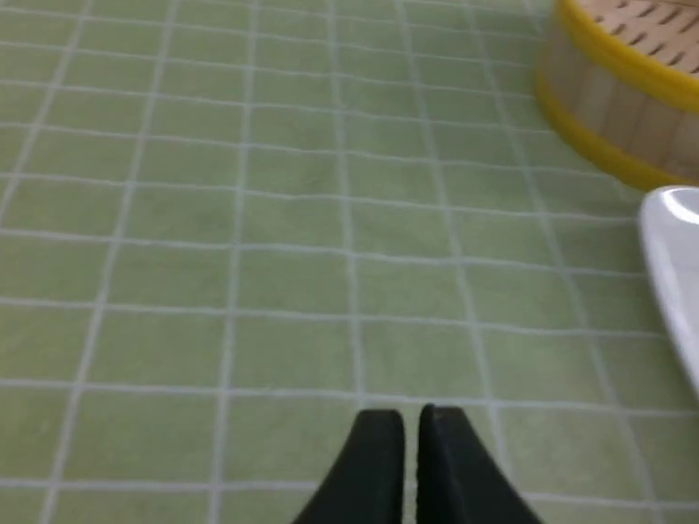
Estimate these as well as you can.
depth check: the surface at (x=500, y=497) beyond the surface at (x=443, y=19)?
No.

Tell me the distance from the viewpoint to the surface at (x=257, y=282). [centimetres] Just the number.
33.8

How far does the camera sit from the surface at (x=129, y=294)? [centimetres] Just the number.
32.3

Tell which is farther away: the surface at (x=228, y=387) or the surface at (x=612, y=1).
surface at (x=612, y=1)

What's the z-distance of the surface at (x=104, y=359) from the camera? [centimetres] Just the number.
29.7

